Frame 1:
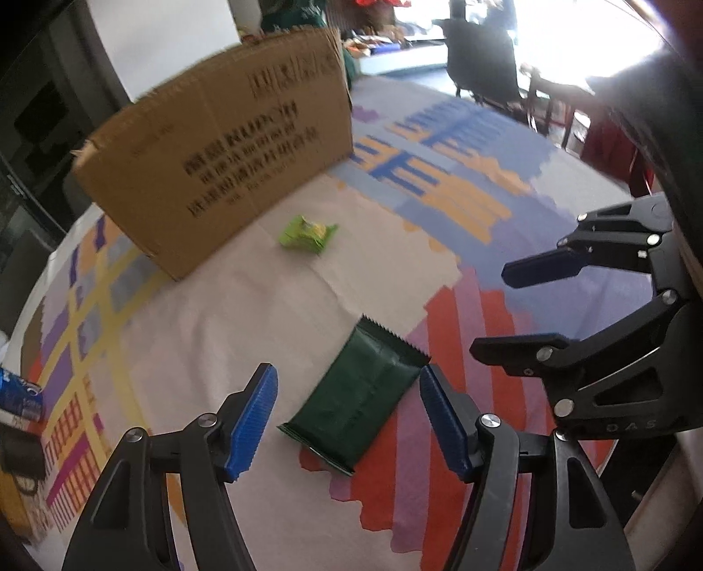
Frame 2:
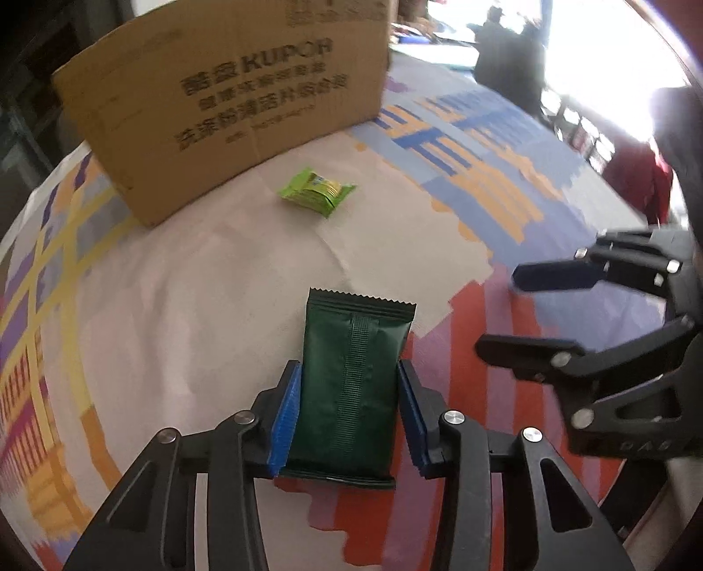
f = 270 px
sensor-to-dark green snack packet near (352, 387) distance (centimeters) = 11.0
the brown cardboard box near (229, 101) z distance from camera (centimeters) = 12.0
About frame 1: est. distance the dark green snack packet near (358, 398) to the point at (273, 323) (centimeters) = 7.9
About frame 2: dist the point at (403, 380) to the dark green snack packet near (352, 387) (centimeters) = 2.3
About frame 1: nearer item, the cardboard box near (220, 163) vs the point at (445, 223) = cardboard box near (220, 163)
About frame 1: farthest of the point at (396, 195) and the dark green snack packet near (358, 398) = point at (396, 195)
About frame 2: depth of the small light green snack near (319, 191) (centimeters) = 14.8
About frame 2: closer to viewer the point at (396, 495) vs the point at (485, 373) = point at (396, 495)
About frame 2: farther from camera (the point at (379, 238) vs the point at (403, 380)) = point at (379, 238)
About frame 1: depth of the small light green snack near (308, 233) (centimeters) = 19.6
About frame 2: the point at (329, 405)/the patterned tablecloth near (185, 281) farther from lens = patterned tablecloth near (185, 281)
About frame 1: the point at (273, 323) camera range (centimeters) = 18.3
